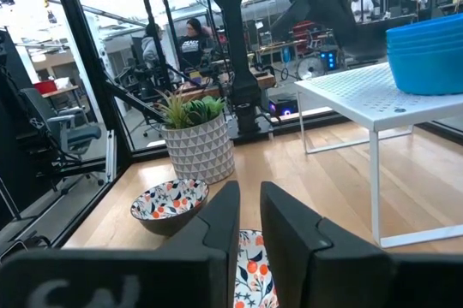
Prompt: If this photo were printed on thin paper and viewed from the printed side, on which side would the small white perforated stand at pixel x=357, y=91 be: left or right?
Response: right

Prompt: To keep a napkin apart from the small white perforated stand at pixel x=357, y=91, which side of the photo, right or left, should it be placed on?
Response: left

